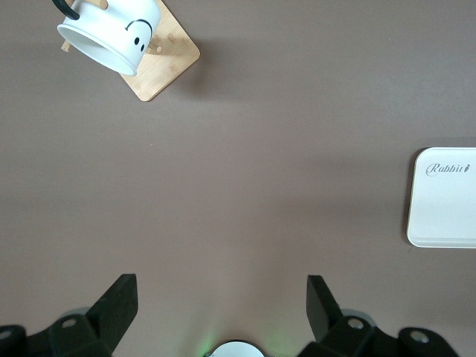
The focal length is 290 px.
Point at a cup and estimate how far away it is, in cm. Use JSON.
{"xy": [113, 33], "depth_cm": 31.9}
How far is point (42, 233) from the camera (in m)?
0.69
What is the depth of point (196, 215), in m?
0.66
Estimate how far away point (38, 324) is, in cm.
74.3
